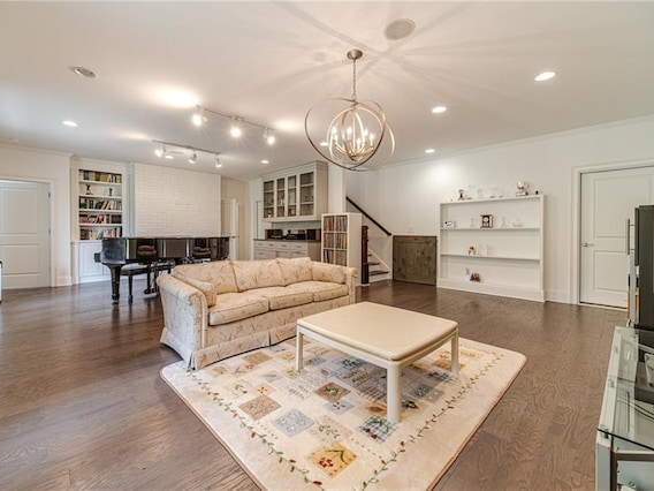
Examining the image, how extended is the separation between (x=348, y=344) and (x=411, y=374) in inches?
30.7

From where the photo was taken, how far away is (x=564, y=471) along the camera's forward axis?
156 cm

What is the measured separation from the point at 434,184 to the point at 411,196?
0.58 metres

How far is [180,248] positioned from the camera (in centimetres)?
533

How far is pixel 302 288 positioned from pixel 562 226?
449 centimetres

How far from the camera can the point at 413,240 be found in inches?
275

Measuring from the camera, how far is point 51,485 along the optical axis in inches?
53.4

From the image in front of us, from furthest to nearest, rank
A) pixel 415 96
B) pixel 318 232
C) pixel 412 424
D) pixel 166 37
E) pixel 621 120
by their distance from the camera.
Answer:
pixel 318 232, pixel 621 120, pixel 415 96, pixel 166 37, pixel 412 424

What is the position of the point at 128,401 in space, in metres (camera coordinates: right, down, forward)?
(-1.39, 1.09, 2.06)

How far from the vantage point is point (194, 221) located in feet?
25.7

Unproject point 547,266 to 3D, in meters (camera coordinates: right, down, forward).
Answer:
(3.71, 0.36, 5.32)

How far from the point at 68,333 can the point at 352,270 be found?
11.3 feet

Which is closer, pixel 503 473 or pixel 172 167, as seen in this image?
pixel 503 473

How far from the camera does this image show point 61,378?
7.66 ft

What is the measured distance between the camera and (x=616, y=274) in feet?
15.6

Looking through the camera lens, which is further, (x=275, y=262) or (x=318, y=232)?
(x=318, y=232)

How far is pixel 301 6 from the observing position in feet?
6.76

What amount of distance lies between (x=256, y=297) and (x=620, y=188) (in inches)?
216

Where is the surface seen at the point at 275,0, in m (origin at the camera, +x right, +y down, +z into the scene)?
(-0.35, -1.63, 2.01)

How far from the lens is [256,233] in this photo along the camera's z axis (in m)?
9.53

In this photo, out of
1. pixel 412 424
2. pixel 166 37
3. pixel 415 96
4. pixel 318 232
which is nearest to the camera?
pixel 412 424

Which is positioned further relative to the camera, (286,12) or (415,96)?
(415,96)

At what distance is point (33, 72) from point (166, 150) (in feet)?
9.31
